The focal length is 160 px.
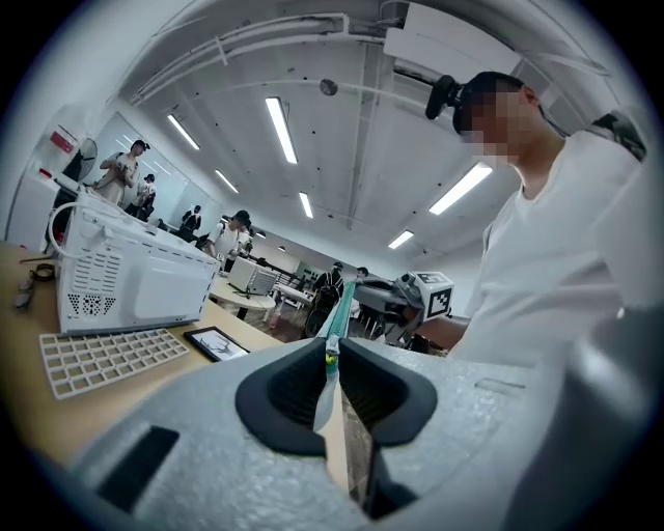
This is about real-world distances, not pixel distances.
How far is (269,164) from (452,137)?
14.768ft

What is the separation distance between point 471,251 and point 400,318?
13.387 feet

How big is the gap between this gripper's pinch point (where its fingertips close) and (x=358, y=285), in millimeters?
168

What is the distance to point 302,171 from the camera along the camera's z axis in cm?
391.1

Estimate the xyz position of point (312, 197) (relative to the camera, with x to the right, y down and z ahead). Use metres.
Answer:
(-0.651, -2.168, 5.047)

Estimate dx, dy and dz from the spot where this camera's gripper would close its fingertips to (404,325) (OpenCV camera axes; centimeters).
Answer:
(12.8, 6.7, 16.0)

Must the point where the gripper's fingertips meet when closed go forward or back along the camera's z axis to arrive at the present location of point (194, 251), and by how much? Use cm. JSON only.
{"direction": "forward", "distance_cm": 30.5}

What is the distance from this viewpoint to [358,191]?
3.544 metres

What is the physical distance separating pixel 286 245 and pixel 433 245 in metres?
4.939

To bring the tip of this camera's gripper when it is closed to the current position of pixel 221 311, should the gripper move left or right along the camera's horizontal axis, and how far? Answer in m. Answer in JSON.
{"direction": "left", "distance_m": 0.583}

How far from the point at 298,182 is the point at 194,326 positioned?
4847mm

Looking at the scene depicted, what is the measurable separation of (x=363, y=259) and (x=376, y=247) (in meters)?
0.655

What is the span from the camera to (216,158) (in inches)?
165.73

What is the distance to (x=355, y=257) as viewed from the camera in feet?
18.032

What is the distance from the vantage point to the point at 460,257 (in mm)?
3244

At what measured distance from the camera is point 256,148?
349.8 centimetres

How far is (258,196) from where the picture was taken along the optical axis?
560.3cm

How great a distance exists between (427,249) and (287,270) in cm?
480.2

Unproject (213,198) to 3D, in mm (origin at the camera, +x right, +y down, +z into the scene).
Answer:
(-4547, -2419, 4920)

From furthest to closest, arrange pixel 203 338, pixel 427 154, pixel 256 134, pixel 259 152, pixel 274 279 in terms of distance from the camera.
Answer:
pixel 259 152
pixel 256 134
pixel 427 154
pixel 274 279
pixel 203 338

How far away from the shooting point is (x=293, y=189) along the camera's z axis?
16.246ft

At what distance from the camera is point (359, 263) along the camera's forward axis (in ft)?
17.877

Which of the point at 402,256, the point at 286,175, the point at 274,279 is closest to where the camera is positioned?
the point at 274,279

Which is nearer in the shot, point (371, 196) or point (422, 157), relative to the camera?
point (422, 157)

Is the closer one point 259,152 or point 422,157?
point 422,157

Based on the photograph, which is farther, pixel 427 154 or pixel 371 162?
pixel 371 162

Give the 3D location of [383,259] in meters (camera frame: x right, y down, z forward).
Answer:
(1.824, -0.067, 5.427)
